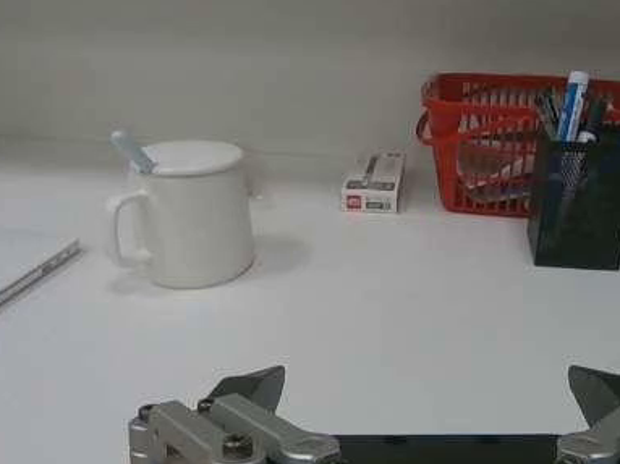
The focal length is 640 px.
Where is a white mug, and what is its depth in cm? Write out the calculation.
Position in the image: (188, 214)
Opposite edges: (175, 289), (189, 139)
Size in pixels = √((189 - 175)² + (289 - 139)²) = 151 px
Actual size ≈ 11.9 cm
Depth = focal length · actual size / size in pixels = 640 · 11.9 / 151 = 50.4 cm
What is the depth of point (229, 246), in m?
0.496
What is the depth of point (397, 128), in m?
0.797
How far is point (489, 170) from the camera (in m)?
0.622
